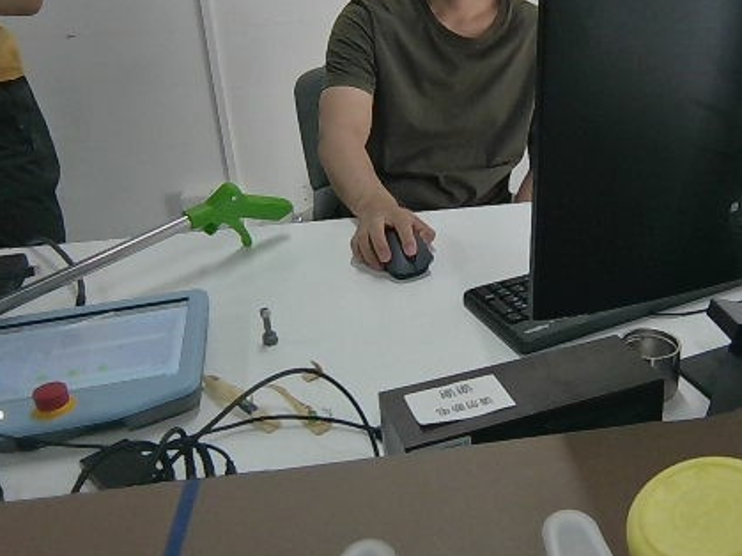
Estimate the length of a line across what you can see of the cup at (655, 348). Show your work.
Physical span ≈ 5.9 cm
Edges: (642, 328), (677, 379)
Apparent span = √((677 - 642)² + (379 - 328)²) = 62 px
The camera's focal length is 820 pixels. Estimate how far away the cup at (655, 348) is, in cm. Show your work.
Distance from the camera = focal length · physical span / apparent span = 820 · 5.9 / 62 = 78.0 cm
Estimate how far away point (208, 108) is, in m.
2.33
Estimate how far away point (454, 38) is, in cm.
149.8
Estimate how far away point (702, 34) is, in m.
0.59
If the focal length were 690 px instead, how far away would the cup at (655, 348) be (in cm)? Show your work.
Distance from the camera = focal length · physical span / apparent span = 690 · 5.9 / 62 = 65.7 cm
